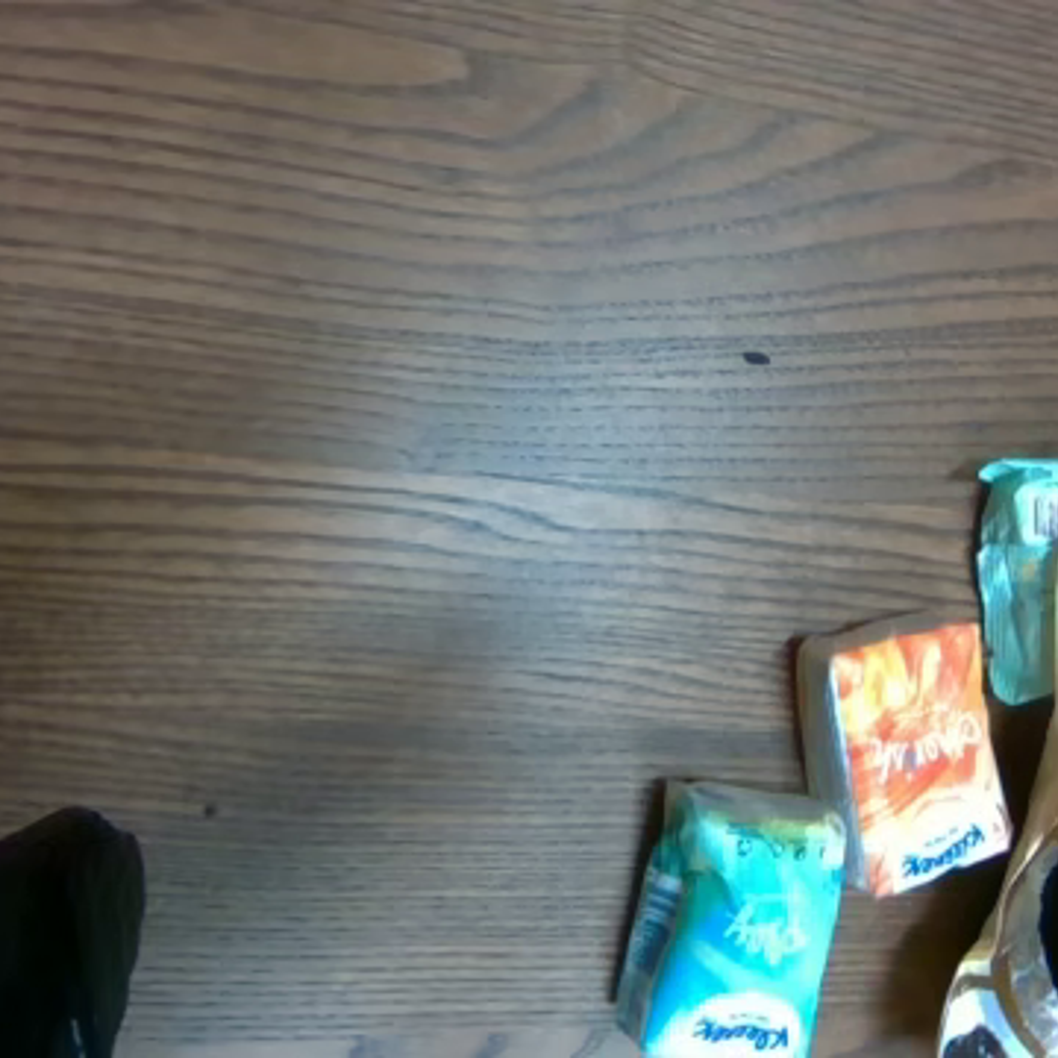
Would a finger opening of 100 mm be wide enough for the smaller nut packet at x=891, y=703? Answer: Yes.
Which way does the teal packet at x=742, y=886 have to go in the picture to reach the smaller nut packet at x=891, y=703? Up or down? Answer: up
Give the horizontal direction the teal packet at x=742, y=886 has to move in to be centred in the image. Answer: left
